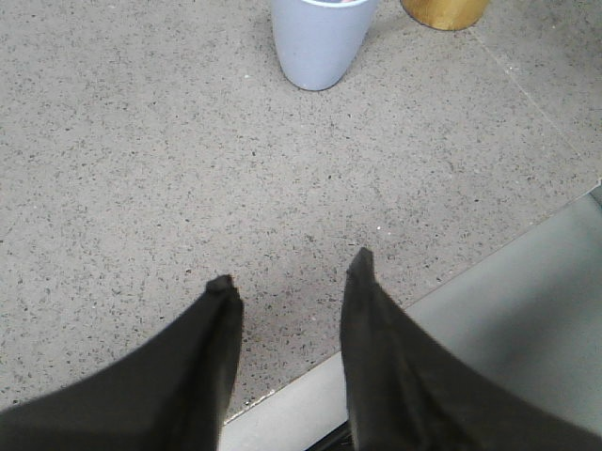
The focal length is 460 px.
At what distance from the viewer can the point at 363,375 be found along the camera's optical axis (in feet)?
0.333

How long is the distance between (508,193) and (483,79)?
108mm

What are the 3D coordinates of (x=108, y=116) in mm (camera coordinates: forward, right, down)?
(364, -151, -69)

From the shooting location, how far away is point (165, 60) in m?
0.388

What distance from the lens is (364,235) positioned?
0.341 meters

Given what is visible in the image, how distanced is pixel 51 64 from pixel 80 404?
0.386m

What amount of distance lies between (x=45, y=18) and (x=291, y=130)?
0.233 meters

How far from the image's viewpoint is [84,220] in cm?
33.0

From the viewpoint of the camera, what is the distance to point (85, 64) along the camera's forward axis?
0.381m

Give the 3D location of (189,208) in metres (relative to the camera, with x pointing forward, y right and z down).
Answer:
(0.340, -0.083, 0.003)

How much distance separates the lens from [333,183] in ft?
1.166

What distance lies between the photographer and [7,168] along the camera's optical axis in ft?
1.119

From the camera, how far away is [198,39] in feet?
1.309

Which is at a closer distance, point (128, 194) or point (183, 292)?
point (183, 292)

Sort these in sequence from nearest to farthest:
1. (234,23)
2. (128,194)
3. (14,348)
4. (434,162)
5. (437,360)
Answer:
(437,360), (14,348), (128,194), (434,162), (234,23)

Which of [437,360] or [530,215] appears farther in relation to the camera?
[530,215]

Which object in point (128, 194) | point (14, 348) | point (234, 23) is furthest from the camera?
point (234, 23)

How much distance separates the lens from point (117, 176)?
34.5 centimetres

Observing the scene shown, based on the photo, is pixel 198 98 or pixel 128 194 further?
pixel 198 98

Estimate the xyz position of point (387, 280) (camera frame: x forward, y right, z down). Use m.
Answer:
(0.329, 0.061, 0.054)

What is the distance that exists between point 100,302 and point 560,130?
0.382m

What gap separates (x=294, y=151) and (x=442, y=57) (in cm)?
16.4

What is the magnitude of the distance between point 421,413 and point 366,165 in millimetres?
301
